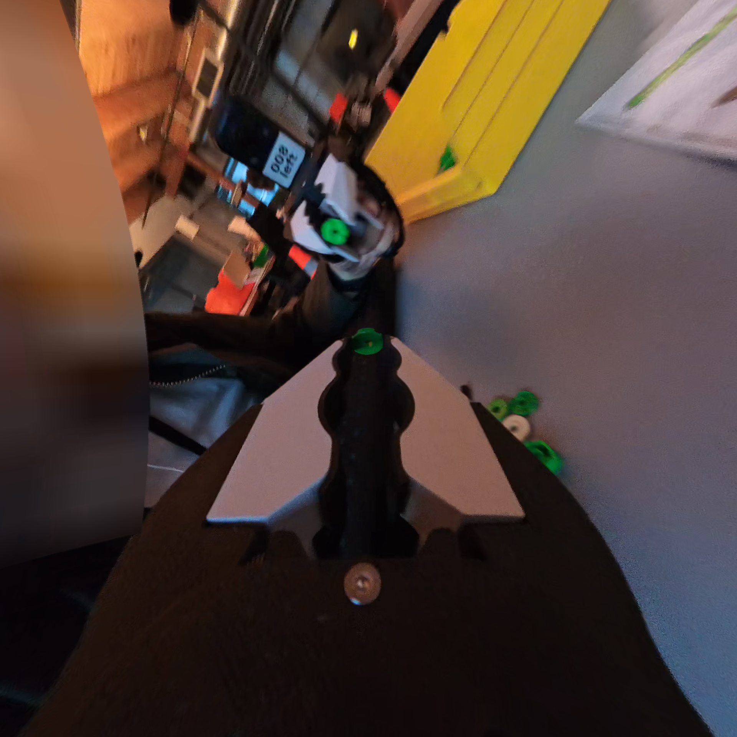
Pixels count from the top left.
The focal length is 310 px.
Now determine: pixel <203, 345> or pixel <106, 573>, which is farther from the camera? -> Pixel <203, 345>.
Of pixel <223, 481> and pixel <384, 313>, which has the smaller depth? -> Pixel <223, 481>.
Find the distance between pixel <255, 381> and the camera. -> 404 millimetres.
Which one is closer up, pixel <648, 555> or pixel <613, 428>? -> Pixel <648, 555>.
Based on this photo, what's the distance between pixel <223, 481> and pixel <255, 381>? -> 352 millimetres.
